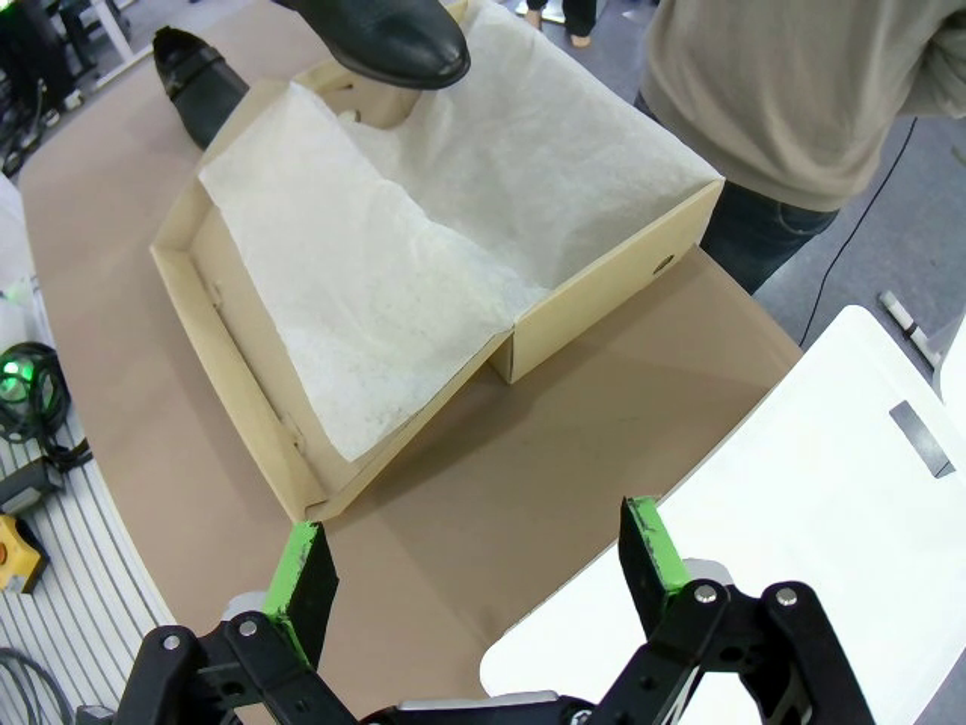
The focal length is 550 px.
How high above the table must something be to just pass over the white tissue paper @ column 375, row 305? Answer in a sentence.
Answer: Its top is 0.118 m up.
